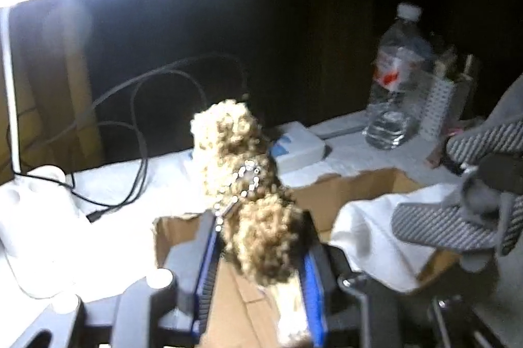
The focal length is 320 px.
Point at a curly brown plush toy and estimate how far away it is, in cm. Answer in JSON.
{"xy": [235, 165], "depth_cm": 11.1}
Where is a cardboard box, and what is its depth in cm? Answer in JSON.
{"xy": [241, 335], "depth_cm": 22.3}
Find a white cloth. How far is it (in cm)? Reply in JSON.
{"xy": [361, 231], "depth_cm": 26.6}
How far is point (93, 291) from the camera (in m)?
0.240
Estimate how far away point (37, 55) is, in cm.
35.4
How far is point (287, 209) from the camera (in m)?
0.101
